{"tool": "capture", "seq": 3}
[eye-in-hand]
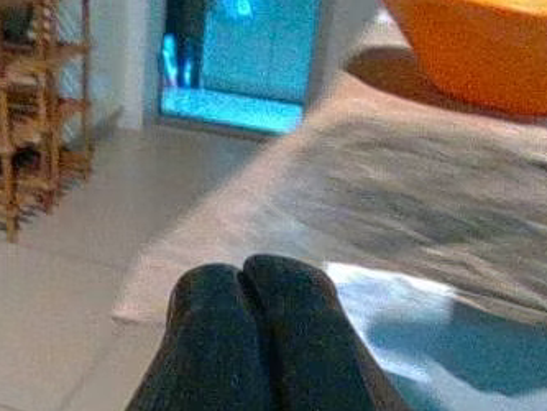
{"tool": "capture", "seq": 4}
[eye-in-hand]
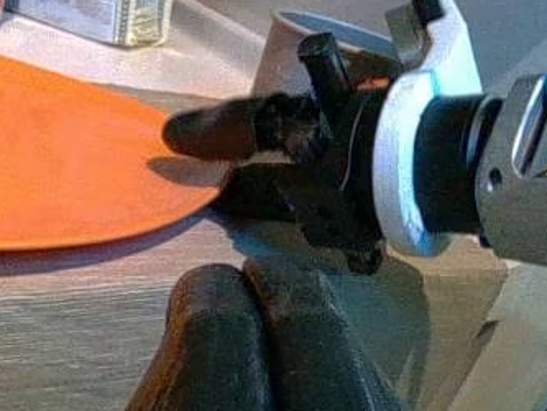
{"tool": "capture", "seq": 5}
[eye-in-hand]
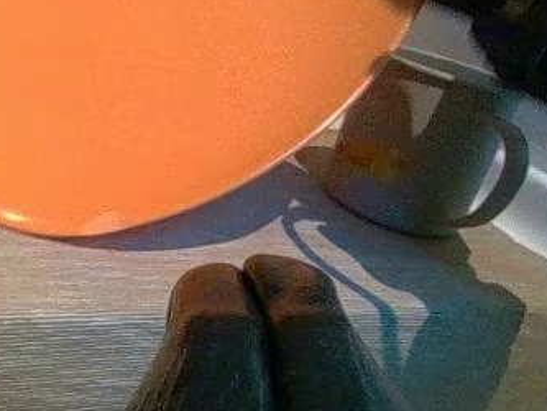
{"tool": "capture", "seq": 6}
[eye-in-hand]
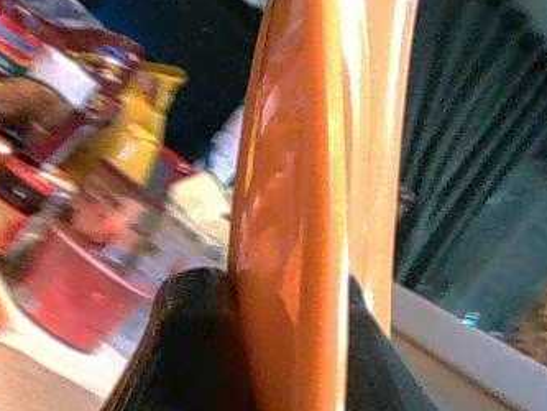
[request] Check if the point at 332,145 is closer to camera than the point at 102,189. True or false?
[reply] True.
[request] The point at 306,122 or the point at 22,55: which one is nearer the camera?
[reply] The point at 306,122.
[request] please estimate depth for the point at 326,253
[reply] ~2.5 inches.
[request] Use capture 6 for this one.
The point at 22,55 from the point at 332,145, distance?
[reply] ~23.9 inches.
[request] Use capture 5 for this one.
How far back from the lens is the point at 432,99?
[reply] ~12.6 inches.
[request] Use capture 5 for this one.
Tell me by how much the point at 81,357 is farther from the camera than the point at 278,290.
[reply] ~5.1 inches.
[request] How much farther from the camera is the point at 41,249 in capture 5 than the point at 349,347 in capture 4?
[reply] 5.9 inches.
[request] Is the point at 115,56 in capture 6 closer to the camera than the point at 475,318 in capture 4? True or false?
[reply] False.
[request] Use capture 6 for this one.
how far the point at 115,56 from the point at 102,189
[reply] ~5.3 inches.
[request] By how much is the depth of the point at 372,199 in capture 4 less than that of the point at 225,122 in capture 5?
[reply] 1.5 inches.
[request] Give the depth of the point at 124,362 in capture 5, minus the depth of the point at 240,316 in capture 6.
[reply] 5.8 inches.
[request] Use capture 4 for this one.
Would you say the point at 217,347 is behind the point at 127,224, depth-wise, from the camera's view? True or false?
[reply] False.
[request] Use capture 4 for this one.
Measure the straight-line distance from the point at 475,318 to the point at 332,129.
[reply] ~6.4 inches.
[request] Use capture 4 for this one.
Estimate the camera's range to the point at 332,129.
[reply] ~9.0 inches.
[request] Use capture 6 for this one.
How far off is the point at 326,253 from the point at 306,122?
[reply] ~0.5 inches.
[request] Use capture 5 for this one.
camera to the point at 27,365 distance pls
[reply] ~8.1 inches.
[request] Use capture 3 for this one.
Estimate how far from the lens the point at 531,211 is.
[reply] ~12.7 inches.
